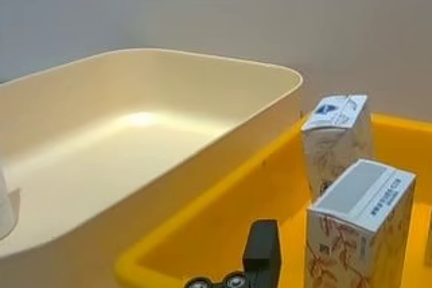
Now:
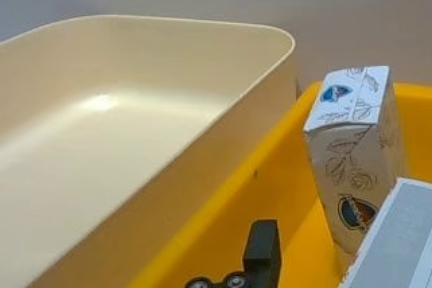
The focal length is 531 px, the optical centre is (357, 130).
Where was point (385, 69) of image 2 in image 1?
[364, 97]
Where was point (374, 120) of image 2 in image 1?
[350, 126]
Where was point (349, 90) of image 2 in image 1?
[335, 108]
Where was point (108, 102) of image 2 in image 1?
[146, 118]
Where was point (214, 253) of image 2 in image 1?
[230, 212]
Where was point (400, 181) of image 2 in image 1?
[360, 160]
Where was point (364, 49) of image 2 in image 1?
[356, 89]
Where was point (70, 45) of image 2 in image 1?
[122, 69]
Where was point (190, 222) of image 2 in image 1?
[216, 187]
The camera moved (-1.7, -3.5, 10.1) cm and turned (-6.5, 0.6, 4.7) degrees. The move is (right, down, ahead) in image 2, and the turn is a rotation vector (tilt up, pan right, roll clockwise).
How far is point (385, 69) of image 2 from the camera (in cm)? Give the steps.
Same point in image 1: (364, 97)
Lens distortion: small
Corrected for the turn = (364, 97) rotated by (6.5, -0.6, -4.7) degrees = (353, 36)
Parallax in y = 36 − 69 = -33 px
Pixels from centre = 36 − 130 = -94 px
Depth = (focal length × move down − pixels from centre × move ahead) ÷ parallax = (531 × (-3.5) − (-94) × 10.1) ÷ (-33) = (-1858.5 − (-949.4)) ÷ (-33) = -909.1 ÷ (-33) = 27.5 cm
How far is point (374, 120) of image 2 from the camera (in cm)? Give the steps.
Same point in image 1: (350, 126)
Lens distortion: small
Corrected for the turn = (350, 126) rotated by (6.5, -0.6, -4.7) degrees = (342, 66)
Parallax in y = 66 − 120 = -54 px
Pixels from centre = 66 − 130 = -64 px
Depth = (focal length × move down − pixels from centre × move ahead) ÷ parallax = (531 × (-3.5) − (-64) × 10.1) ÷ (-54) = (-1858.5 − (-646.4)) ÷ (-54) = -1212.1 ÷ (-54) = 22.4 cm
